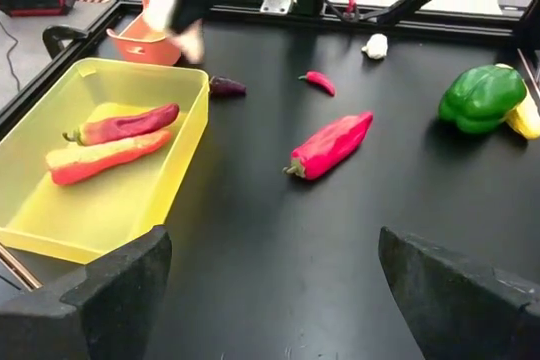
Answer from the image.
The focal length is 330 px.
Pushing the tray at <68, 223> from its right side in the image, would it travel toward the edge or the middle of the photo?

The edge

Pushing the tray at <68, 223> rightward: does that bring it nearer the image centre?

Yes

